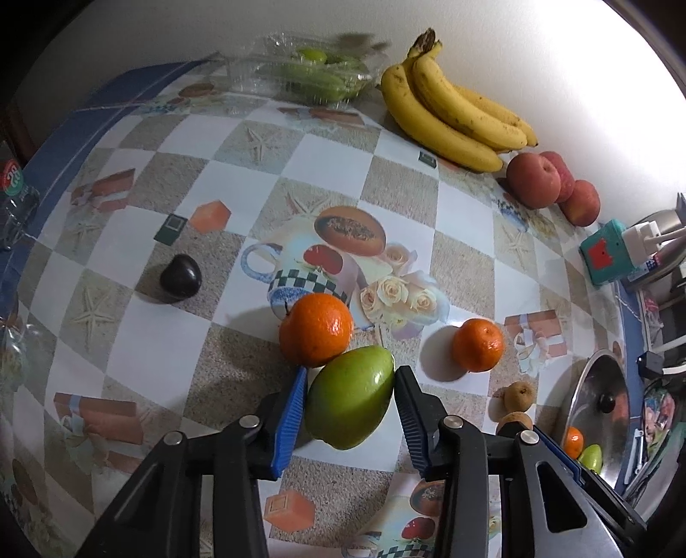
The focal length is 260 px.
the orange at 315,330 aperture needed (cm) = 3.9
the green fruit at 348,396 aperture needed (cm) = 3.6
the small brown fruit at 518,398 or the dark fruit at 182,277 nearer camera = dark fruit
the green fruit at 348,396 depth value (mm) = 109
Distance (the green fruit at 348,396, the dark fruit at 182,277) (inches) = 4.4
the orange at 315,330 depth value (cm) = 11.8
